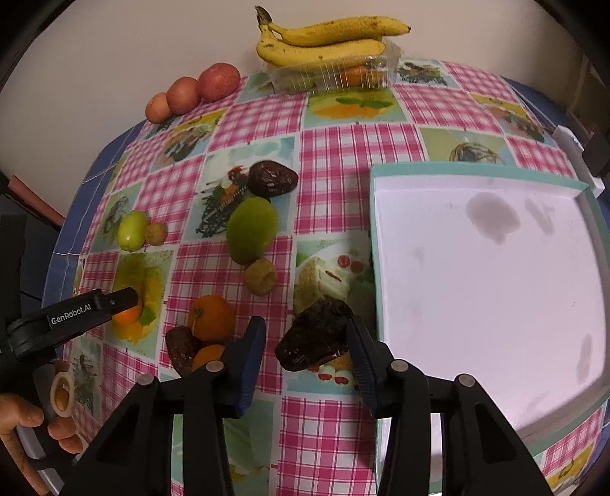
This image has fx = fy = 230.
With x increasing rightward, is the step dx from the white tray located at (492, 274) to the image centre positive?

no

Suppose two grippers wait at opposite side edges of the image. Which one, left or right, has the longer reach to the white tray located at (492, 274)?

left

